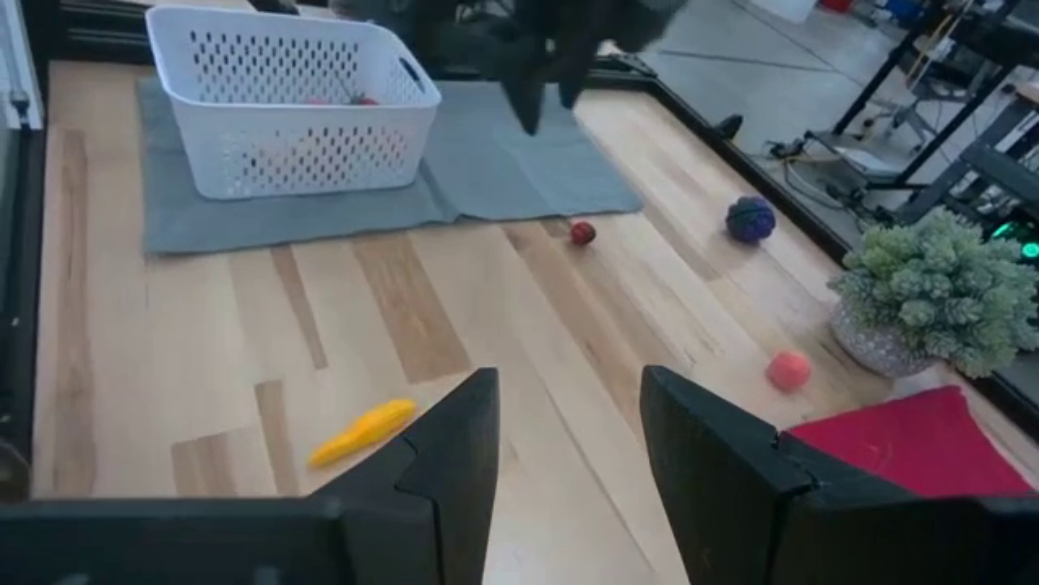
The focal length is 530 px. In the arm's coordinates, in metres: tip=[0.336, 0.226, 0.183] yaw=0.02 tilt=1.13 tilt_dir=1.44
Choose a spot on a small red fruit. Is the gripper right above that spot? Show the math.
Small red fruit: pixel (582, 233)
Spot straight below the gripper: below the picture
Error right in the picture ~ 0.110 m
Error up in the picture ~ 0.311 m
Picture right, in the arm's axes = (cos(yaw), sin(yaw)) = (cos(0.02), sin(0.02)) = (1.000, 0.020)
Picture up, in the arm's axes = (-sin(yaw), cos(yaw)) = (-0.020, 1.000)
Move = error right * picture right + error up * picture up = 0.110 * (1.000, 0.020) + 0.311 * (-0.020, 1.000) = (0.104, 0.313) m
Target = tip + move = (0.336, 0.226) + (0.104, 0.313) = (0.440, 0.539) m
Length of the move = sqrt(0.104**2 + 0.313**2) = 0.330 m
Lined up (within 0.02 m)? 0.330 >= 0.02, so no
